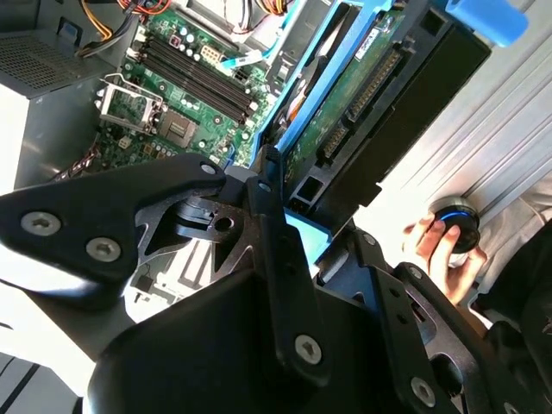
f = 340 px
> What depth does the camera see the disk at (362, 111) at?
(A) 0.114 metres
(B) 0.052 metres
(A)
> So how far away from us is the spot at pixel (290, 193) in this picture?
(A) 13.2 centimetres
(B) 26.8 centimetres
(A)
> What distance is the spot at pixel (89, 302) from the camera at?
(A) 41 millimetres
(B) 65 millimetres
(B)
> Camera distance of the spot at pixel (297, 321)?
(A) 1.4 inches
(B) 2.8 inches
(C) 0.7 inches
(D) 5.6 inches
(B)
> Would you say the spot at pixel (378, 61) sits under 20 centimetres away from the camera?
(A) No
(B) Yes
(B)
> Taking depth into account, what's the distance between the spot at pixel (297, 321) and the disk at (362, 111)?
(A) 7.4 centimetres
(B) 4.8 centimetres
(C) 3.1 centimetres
(A)
